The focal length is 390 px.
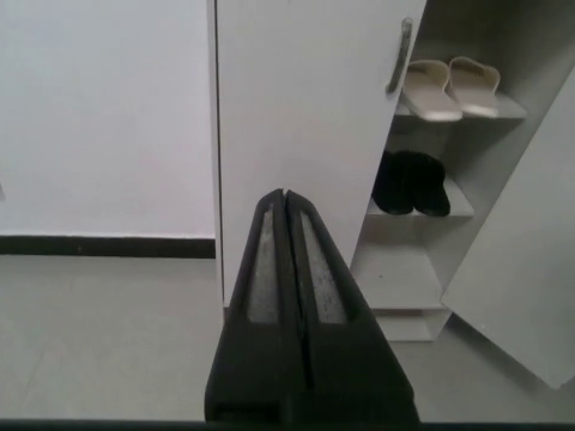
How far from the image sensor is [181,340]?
3.028ft

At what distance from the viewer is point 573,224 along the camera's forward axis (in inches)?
25.40

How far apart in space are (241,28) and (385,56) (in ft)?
0.601

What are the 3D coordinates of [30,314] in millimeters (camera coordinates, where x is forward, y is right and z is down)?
(927, -635, 245)

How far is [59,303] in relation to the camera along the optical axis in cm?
95.6

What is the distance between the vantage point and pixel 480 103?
2.084 feet

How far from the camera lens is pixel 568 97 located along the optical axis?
22.87 inches

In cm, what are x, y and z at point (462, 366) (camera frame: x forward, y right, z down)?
(96.7, 41.0, 35.6)

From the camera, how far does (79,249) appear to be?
1.039m

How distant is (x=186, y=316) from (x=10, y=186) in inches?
20.95

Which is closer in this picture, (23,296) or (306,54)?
(306,54)

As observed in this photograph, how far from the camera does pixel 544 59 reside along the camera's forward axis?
0.639 meters

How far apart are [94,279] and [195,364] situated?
0.371 metres

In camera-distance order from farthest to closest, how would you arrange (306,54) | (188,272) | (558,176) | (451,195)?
(188,272) > (451,195) > (558,176) > (306,54)

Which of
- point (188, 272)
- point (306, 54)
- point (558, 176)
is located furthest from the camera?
point (188, 272)

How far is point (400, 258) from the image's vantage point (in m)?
0.991

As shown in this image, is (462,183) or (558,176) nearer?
(558,176)

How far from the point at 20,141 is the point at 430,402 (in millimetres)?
1074

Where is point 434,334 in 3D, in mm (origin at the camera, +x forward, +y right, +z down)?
(976, 347, 284)

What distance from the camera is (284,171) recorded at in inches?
23.91

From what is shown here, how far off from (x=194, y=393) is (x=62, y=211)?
1.830ft

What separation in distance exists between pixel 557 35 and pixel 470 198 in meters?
0.311

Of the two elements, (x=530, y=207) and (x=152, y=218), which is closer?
(x=530, y=207)
